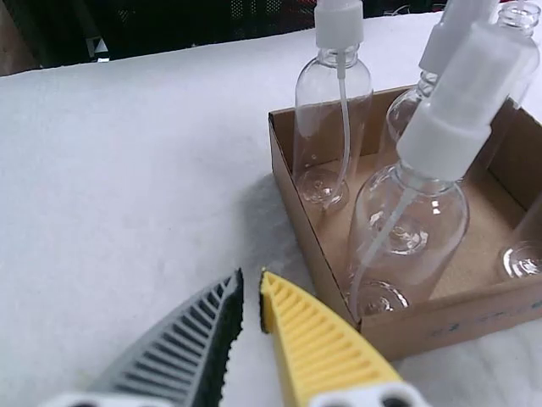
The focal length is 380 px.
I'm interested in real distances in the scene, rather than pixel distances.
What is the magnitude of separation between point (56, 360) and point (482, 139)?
235mm

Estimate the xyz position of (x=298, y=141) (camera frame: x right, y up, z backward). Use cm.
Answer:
(1.8, 4.2, -25.2)

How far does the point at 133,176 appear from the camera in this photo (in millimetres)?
309

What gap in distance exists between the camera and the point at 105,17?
60.7cm

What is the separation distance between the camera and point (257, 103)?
0.371 m

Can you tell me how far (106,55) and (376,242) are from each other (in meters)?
0.702

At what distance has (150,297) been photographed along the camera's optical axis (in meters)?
0.238

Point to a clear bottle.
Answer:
(416, 229)

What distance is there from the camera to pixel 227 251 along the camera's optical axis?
10.17 inches

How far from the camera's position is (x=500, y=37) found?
10.3 centimetres

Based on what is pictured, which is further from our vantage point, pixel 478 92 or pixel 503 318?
pixel 503 318

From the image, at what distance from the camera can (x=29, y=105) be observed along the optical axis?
0.382m

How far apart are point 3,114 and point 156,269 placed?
25.8 centimetres

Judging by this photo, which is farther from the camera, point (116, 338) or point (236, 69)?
point (236, 69)

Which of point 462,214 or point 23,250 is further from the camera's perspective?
point 23,250

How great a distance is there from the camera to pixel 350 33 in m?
0.187

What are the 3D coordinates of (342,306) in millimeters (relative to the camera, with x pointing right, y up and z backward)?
(33, -47, -178)

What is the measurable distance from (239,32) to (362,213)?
0.557 meters
